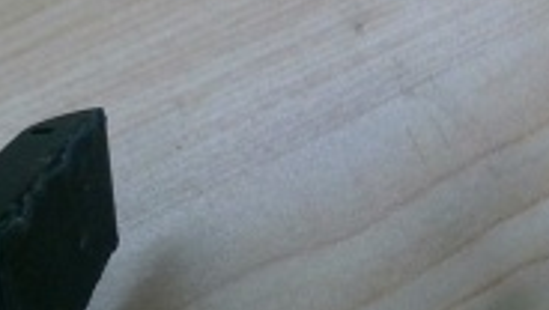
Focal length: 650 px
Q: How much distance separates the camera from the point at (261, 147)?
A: 12.4 cm.
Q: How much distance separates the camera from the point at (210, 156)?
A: 12.4 cm.
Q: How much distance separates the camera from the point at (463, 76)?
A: 13.0 cm.
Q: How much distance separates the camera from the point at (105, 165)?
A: 9.8 cm.
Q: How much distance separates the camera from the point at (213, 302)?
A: 11.3 cm.
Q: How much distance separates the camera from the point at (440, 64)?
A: 13.1 cm.
